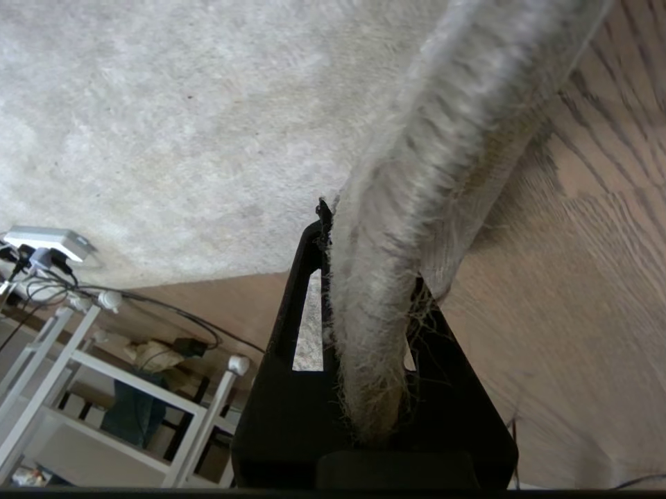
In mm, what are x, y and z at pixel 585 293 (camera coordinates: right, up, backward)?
(226, -40, -416)

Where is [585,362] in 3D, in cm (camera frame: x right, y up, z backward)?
(28.7, -12.9, -52.7)

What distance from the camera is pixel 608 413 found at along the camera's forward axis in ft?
2.057

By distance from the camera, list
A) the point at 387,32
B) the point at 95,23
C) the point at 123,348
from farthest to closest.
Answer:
the point at 123,348, the point at 95,23, the point at 387,32

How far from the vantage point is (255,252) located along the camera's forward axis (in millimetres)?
570

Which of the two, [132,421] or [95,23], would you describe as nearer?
[95,23]

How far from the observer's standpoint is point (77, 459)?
127.8 centimetres

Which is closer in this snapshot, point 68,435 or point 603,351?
point 603,351

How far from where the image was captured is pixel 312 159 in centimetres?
37.8

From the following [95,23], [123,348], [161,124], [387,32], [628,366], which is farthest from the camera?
[123,348]

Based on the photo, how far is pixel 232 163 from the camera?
1.384ft

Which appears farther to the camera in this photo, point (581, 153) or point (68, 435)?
point (68, 435)

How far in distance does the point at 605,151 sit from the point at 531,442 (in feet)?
2.512

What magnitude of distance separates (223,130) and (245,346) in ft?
2.453

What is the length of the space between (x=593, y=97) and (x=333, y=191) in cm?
20.9

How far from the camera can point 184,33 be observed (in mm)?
308

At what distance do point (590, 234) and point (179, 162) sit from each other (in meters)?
0.372

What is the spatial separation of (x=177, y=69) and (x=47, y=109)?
8.06 inches

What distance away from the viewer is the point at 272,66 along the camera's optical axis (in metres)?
0.309

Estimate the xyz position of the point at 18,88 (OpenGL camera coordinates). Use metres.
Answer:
(-0.312, 0.160, -0.431)

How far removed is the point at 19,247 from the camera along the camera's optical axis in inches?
31.82

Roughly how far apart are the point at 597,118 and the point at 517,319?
0.905ft

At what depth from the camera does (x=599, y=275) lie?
38.8cm
